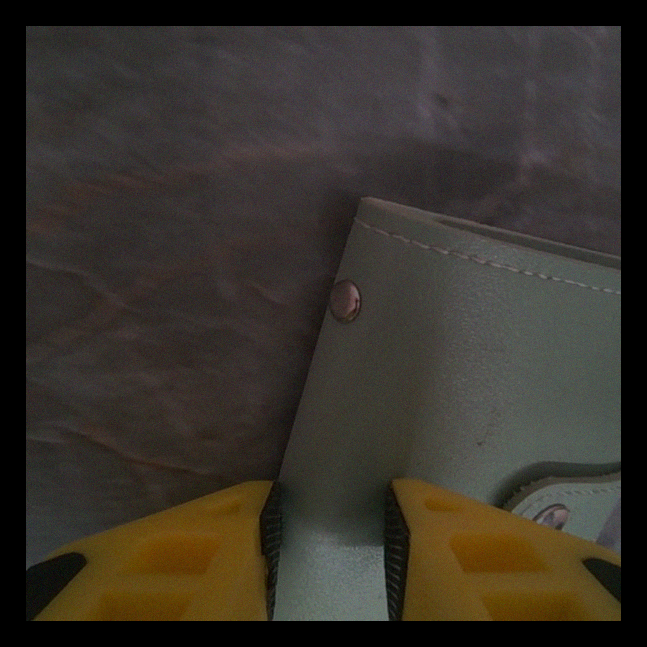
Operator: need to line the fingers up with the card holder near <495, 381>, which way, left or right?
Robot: right
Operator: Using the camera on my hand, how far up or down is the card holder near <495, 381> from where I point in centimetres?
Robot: up 2.7 centimetres
